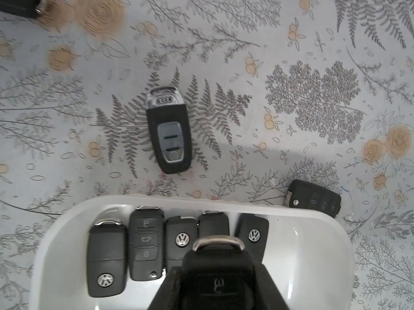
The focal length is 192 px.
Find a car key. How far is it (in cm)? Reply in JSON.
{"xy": [217, 288], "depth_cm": 7.9}
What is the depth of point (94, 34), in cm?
18.0
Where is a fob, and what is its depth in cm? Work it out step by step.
Pixel: (213, 226)
Endpoints: (199, 225), (228, 222)
Size in the image = √((228 − 199)² + (225 − 222)²) = 29 px
Actual size ≈ 3.0 cm
Distance from the camera = focal length × actual size / size in the image = 192 × 3.0 / 29 = 19.9 cm
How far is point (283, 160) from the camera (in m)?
0.22
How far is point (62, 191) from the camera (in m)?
0.18
